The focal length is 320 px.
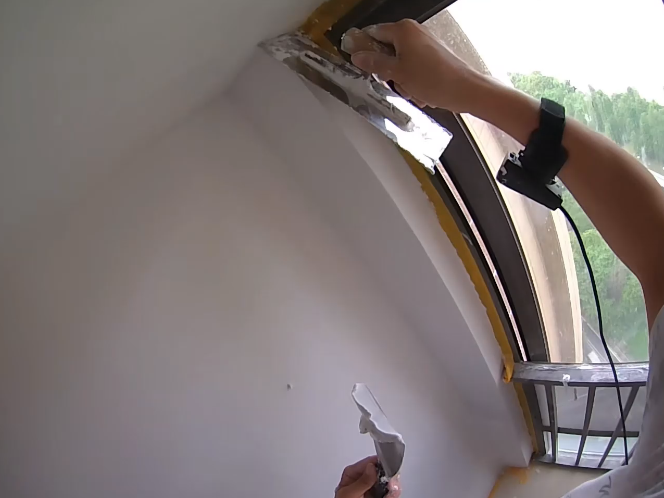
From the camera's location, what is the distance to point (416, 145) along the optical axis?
0.33 m

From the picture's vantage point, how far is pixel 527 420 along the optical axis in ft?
2.60

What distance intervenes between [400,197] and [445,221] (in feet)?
0.32

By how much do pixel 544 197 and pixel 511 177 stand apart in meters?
0.04

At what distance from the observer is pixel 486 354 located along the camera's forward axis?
23.26 inches

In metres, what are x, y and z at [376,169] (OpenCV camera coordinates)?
(0.062, -0.106, 0.424)

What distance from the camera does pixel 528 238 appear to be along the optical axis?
3.799 feet

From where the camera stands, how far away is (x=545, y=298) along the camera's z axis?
128.2 cm

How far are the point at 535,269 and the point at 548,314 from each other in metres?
0.34

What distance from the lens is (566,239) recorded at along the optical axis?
1.38 m

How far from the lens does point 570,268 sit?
4.495ft

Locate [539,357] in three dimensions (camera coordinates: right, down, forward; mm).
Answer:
(522, 264, 636)

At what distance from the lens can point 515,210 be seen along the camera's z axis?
1.08 meters

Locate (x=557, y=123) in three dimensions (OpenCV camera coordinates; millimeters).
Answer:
(179, -90, 187)

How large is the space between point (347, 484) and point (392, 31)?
52.6cm

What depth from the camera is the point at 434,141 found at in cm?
33.7

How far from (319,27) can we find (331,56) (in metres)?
0.04
